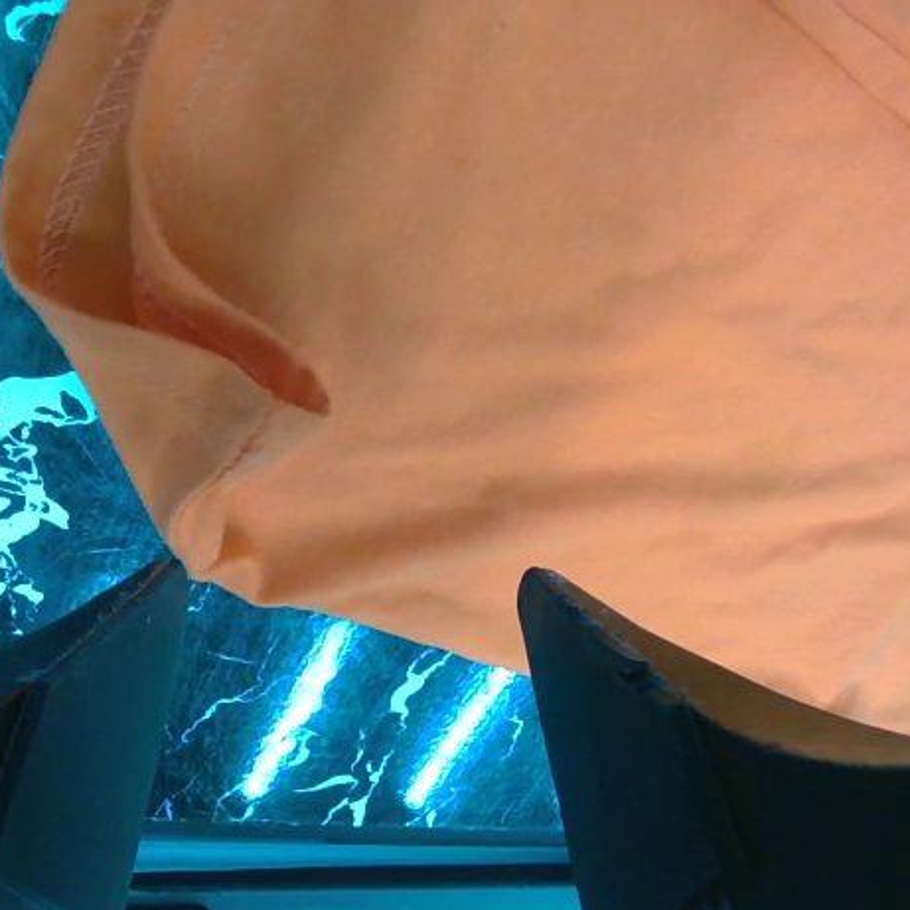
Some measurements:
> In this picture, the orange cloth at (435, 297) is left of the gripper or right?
right
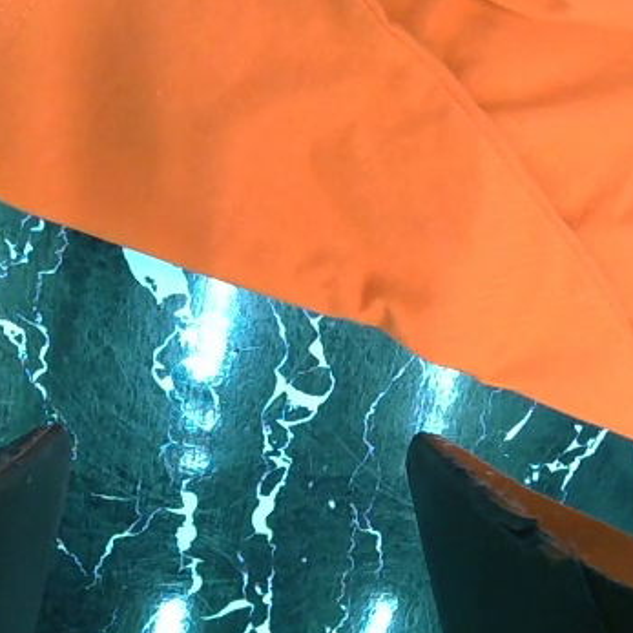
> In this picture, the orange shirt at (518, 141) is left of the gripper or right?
right
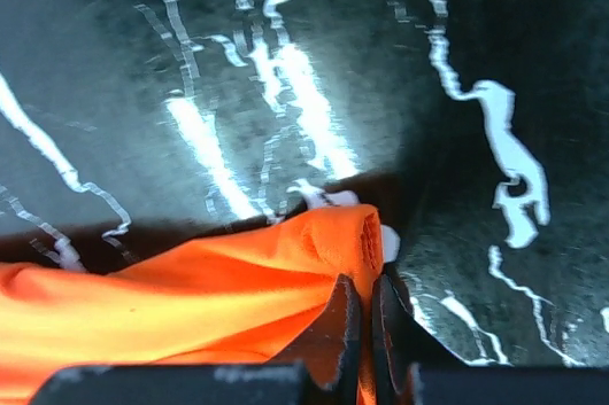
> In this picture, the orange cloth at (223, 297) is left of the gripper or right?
left
